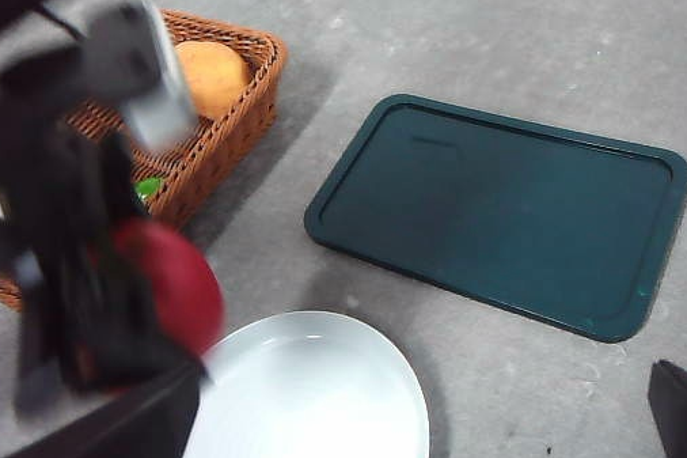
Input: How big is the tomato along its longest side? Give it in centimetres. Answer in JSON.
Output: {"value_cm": 6.6}
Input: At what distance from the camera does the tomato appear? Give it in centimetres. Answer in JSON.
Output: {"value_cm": 27.3}
